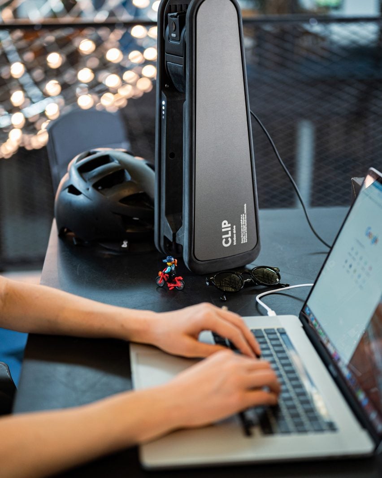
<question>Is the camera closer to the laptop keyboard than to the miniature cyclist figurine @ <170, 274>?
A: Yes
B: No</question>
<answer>A</answer>
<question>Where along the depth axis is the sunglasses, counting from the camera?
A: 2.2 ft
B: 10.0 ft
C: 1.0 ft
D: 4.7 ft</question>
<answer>D</answer>
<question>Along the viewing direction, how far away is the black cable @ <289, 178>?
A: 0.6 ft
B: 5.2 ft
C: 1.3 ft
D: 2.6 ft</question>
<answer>B</answer>
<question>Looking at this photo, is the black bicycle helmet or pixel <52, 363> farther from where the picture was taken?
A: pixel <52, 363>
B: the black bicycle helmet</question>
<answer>B</answer>
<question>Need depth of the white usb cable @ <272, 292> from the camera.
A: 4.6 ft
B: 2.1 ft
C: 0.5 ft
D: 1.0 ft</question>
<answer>A</answer>
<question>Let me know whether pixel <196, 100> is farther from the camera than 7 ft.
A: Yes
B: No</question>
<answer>B</answer>
